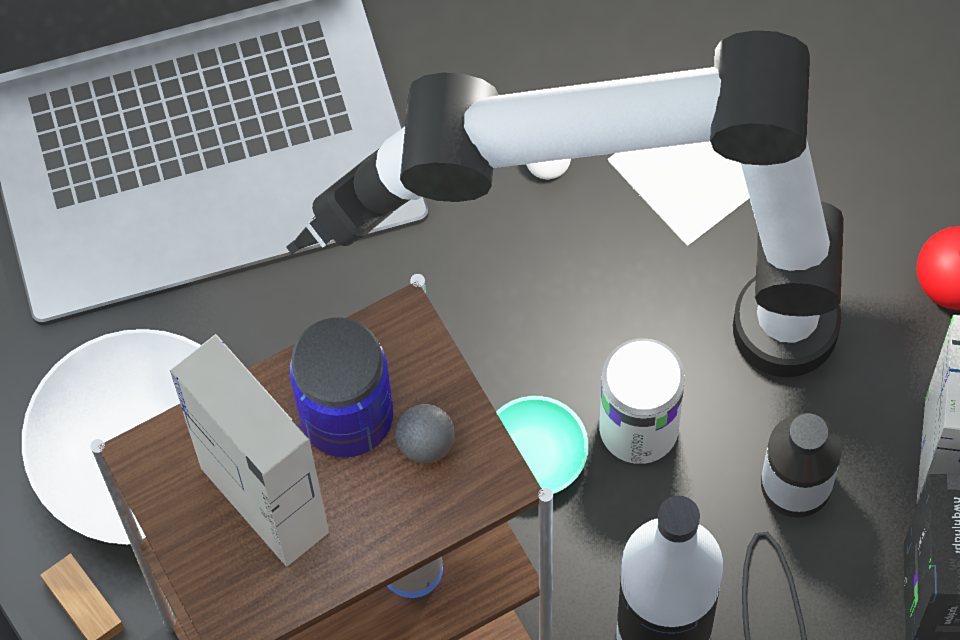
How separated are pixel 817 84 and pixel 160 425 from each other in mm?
814

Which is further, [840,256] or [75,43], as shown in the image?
[75,43]

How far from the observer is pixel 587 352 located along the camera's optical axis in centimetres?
248.0

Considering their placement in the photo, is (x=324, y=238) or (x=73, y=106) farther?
(x=73, y=106)

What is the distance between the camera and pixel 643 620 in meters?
2.238

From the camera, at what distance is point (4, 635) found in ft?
10.967

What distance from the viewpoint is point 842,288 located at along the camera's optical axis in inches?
98.32

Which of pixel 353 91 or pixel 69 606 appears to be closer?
pixel 69 606

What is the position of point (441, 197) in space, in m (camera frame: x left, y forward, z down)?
(0.029, 2.187, -0.091)

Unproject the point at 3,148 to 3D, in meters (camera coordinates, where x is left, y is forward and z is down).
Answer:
(0.412, 2.551, -0.148)

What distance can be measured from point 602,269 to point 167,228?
14.69 inches

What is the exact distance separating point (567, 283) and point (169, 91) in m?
0.389

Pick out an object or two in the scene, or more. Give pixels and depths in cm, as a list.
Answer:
- bottle [670, 577]: 217.0 cm
- box [251, 449]: 180.0 cm

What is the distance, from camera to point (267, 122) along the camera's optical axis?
255.4cm

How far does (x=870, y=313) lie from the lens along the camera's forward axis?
2488mm

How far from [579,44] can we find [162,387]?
1.575 feet

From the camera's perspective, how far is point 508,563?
2178 millimetres

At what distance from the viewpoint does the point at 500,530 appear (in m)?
2.188
